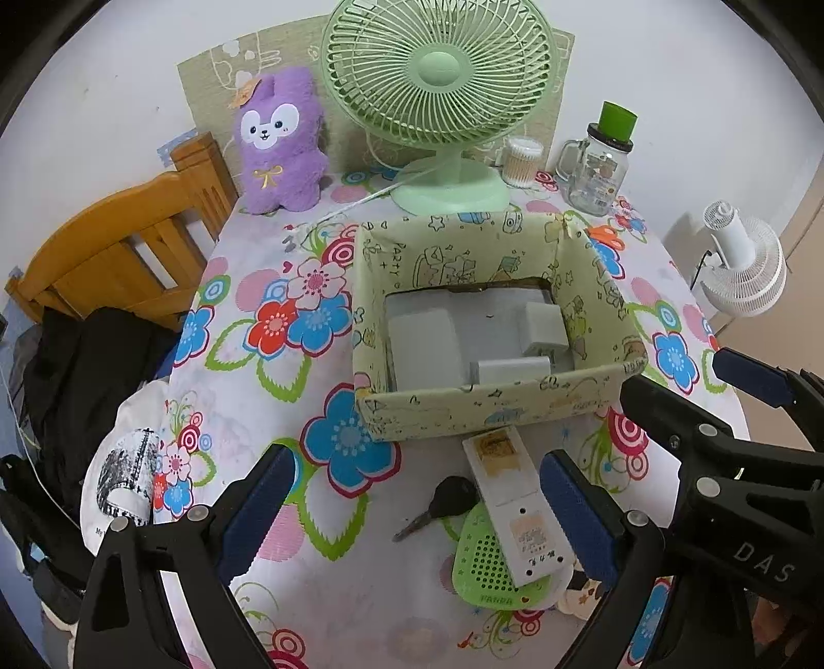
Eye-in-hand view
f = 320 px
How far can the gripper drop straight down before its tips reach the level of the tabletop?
12.3 centimetres.

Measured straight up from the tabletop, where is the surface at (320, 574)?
0.0 centimetres.

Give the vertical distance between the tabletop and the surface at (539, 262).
4.9 centimetres.

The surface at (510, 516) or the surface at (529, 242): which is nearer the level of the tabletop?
The surface at (510, 516).

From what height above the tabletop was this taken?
25.4 centimetres.

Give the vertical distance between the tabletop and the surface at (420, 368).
3.8 centimetres.

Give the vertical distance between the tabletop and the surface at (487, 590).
2.6 centimetres.

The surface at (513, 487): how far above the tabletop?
3.1 centimetres.

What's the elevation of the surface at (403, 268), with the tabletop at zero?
5.0 centimetres.

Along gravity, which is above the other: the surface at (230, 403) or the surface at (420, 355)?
The surface at (420, 355).

